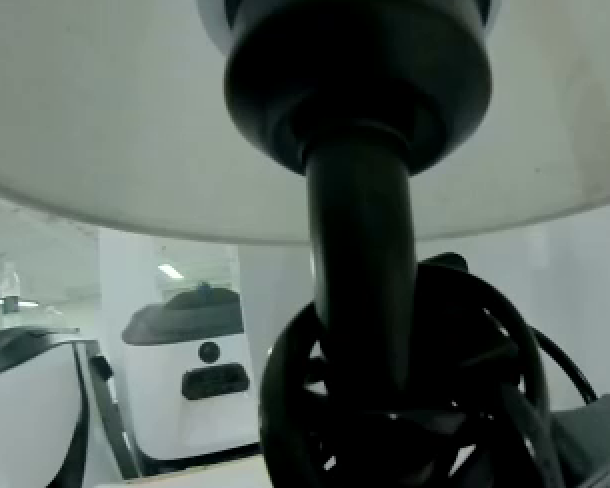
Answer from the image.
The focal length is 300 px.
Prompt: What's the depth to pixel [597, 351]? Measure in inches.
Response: It's about 5.7 inches away.

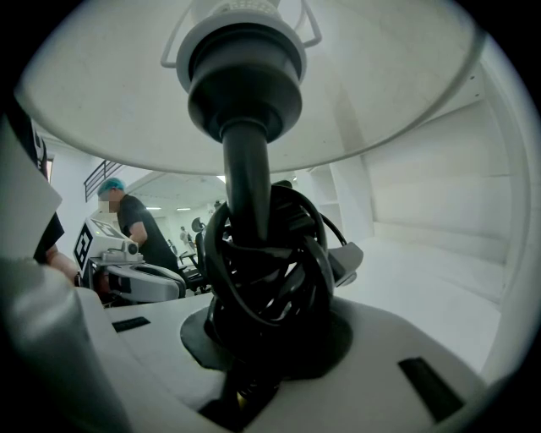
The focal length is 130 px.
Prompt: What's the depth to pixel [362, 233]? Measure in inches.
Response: It's about 25.9 inches away.

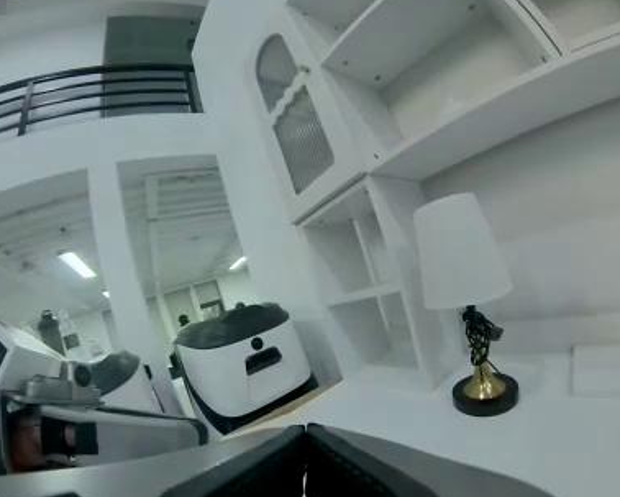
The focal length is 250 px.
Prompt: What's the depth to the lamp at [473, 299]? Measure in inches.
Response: It's about 13.2 inches away.

